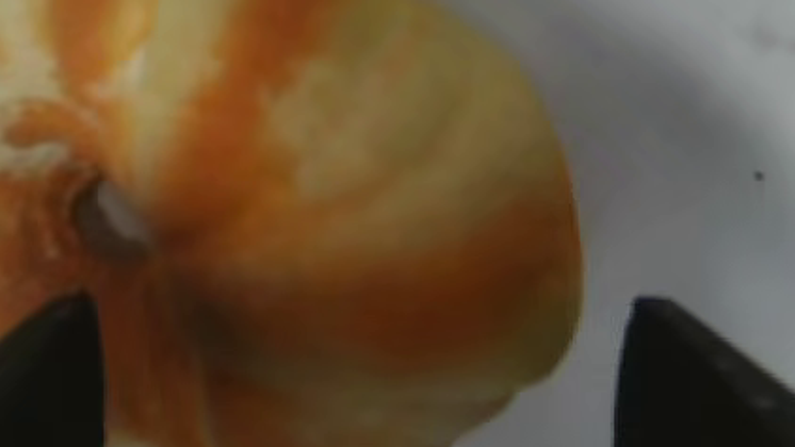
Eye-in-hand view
Q: Quick sanity check: is the croissant near (243, 114) closer than 20 millimetres to the end effector tips?
A: No
